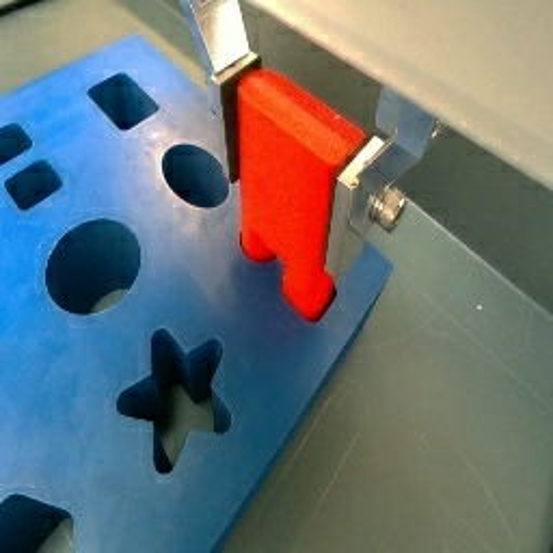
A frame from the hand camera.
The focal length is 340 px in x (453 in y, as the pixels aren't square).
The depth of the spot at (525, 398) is 22.1cm.
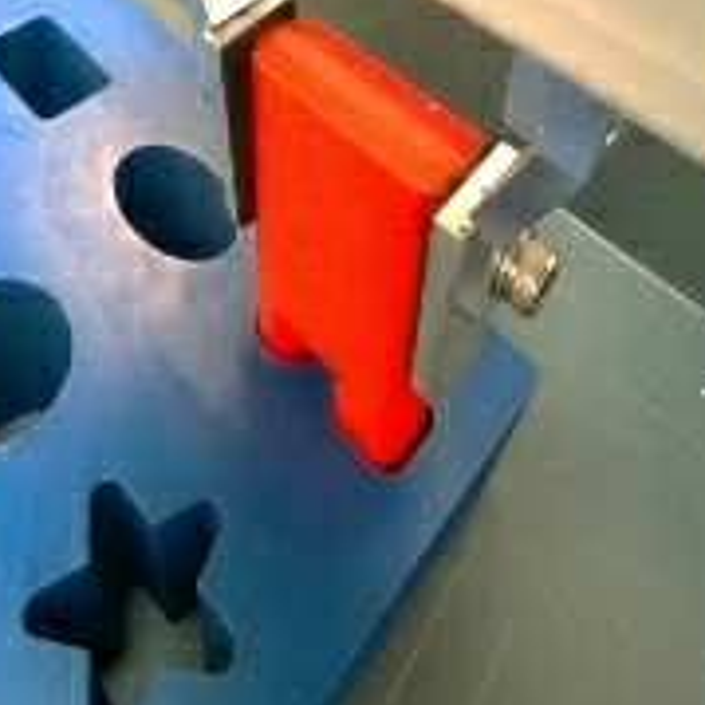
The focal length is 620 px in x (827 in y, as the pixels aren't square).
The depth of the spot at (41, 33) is 23.2cm.
